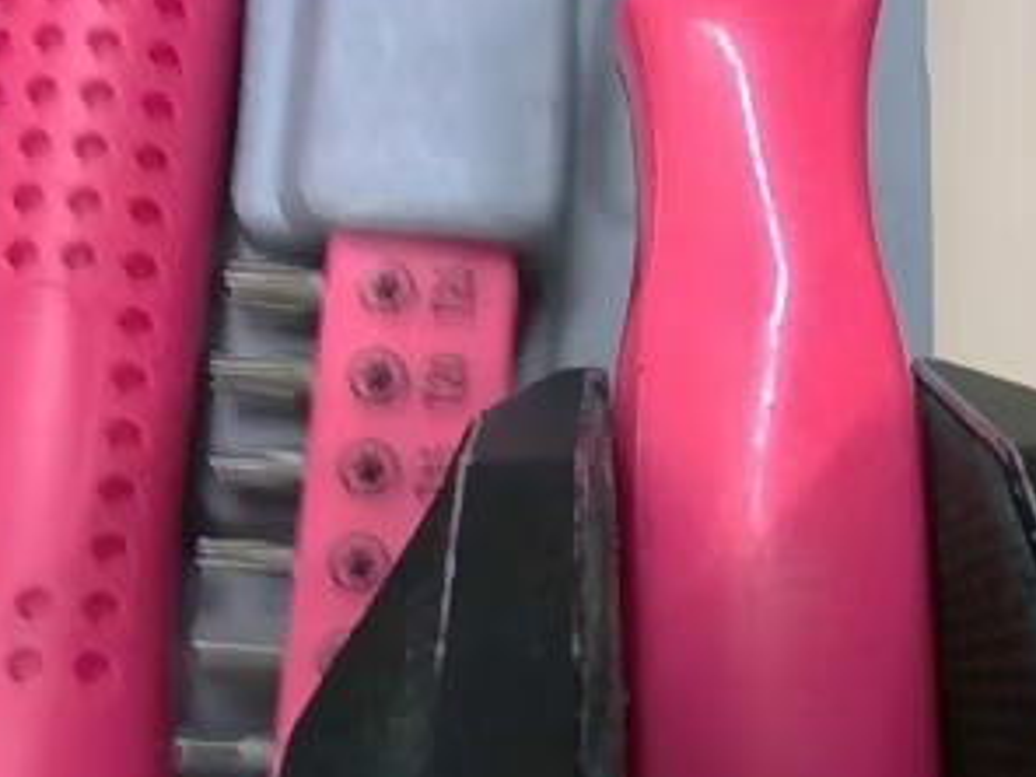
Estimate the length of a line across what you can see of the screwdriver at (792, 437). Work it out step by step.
Actual size ≈ 1.9 cm
Edge pixels: (614, 442), (918, 435)
Size in the image = √((918 − 614)² + (442 − 435)²) = 304 px
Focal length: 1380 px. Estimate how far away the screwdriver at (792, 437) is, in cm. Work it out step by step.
Depth = focal length × actual size / size in the image = 1380 × 1.9 / 304 = 8.6 cm
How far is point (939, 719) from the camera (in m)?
0.079
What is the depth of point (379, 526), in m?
0.108
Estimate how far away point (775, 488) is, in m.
0.081
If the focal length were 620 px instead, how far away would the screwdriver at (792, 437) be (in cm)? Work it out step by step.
Depth = focal length × actual size / size in the image = 620 × 1.9 / 304 = 3.9 cm
